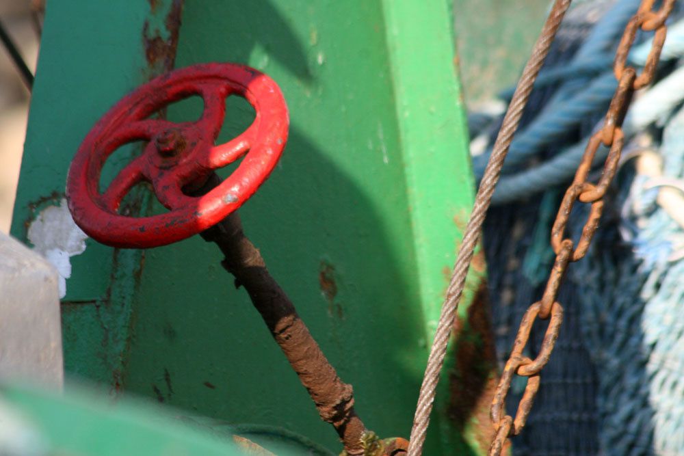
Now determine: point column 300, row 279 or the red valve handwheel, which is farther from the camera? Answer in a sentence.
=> Comparing the red valve handwheel and point column 300, row 279, the more distant object is point column 300, row 279.
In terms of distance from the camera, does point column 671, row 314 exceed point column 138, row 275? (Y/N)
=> Y
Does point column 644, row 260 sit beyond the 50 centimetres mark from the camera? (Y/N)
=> Y
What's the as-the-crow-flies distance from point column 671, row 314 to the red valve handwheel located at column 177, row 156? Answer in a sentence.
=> The direct distance between point column 671, row 314 and the red valve handwheel located at column 177, row 156 works out to 56.6 centimetres.
